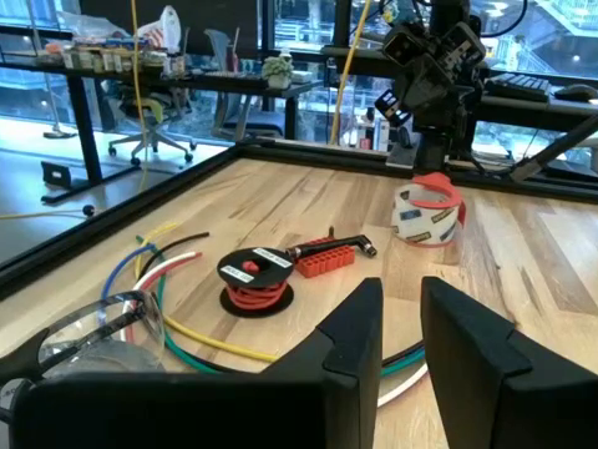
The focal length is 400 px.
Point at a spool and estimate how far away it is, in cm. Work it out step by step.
Location: (253, 268)
Edges: (255, 248), (255, 317)
Apparent size = 317 - 248 = 69 px
Real size: about 6.5 cm
Depth = focal length * real size / apparent size = 400 * 6.5 / 69 = 37.7 cm
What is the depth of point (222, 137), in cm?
290.1
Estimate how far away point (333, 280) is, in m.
0.416
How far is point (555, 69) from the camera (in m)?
3.169
